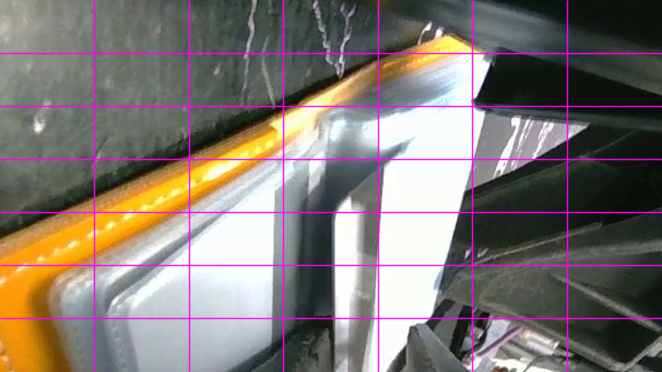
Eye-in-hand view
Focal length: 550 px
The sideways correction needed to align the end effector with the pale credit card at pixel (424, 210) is 1.6 cm to the right.
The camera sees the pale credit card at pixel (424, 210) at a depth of 15.4 cm.
